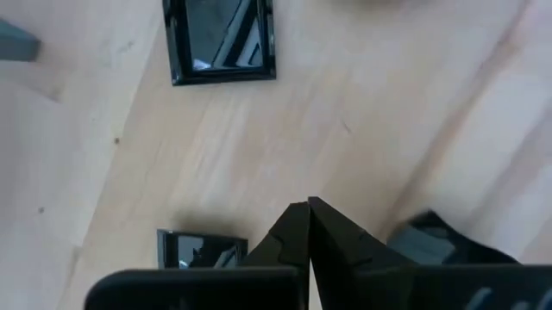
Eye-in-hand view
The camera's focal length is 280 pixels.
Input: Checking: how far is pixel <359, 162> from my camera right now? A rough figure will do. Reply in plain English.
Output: Pixel <359, 162> lies at roughly 7 in from the camera.
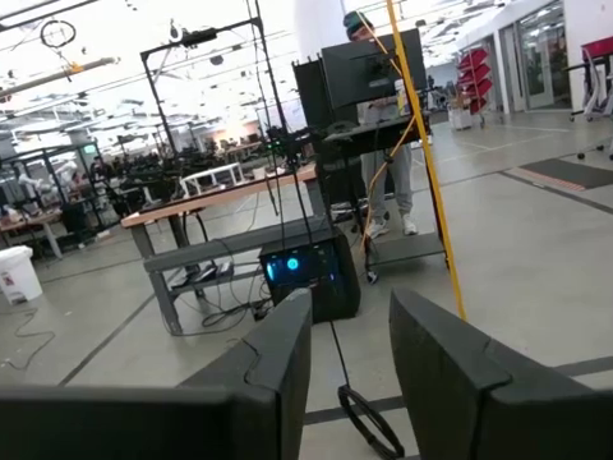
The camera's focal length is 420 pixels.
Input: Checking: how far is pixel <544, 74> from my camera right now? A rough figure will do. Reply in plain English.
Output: Pixel <544, 74> lies at roughly 244 in from the camera.
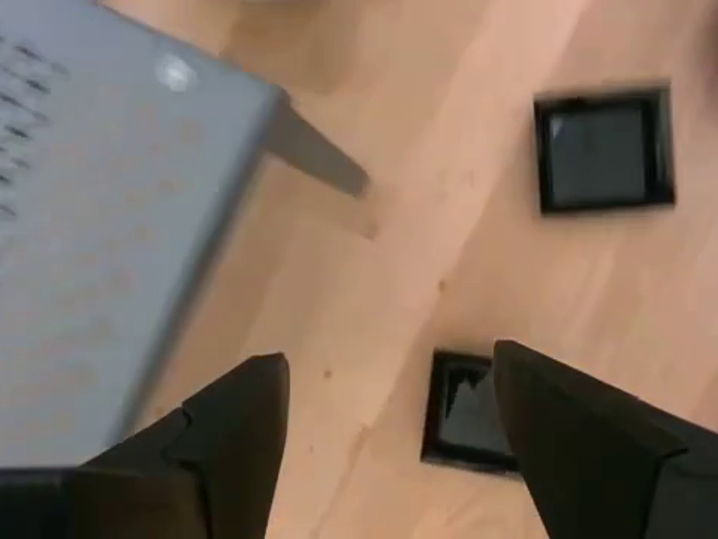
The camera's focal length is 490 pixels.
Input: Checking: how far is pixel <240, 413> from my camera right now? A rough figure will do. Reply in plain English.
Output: Pixel <240, 413> lies at roughly 3 in from the camera.
